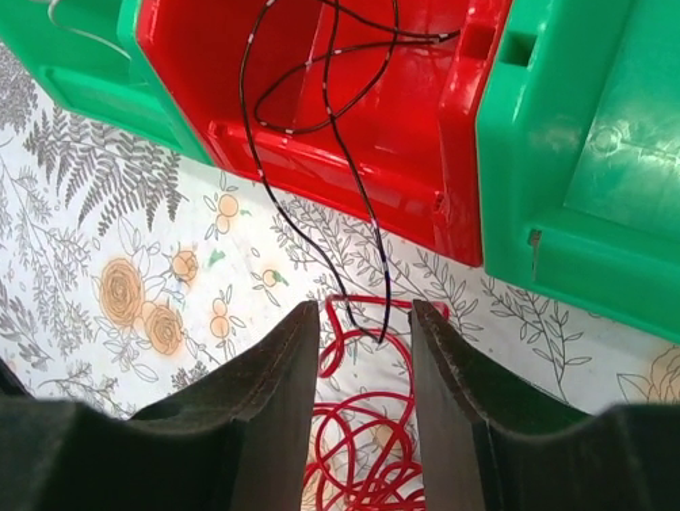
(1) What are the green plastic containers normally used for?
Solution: Storing or sorting small items
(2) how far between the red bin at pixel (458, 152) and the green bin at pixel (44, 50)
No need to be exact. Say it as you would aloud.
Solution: two hundred twenty-five millimetres
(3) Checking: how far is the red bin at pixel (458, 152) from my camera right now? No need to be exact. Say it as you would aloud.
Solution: one hundred twenty-seven millimetres
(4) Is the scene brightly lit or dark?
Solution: Brightly lit
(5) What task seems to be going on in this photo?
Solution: Sorting cords or cables using bins
